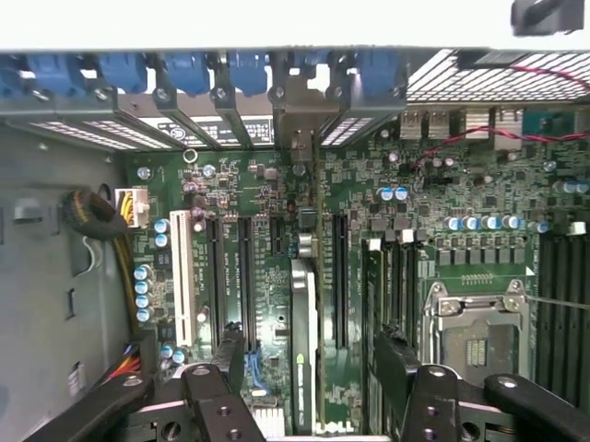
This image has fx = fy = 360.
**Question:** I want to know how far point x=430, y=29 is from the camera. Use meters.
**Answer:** Depth: 0.087 meters.

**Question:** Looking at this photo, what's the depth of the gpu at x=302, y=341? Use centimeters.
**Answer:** Somewhere near 17.4 centimeters.

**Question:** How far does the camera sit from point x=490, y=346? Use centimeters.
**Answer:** Close to 25.0 centimeters.

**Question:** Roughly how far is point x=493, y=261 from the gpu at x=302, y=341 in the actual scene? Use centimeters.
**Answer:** Just about 14.9 centimeters.

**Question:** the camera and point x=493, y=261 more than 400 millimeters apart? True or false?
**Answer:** False.

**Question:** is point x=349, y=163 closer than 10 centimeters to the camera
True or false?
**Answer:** False.

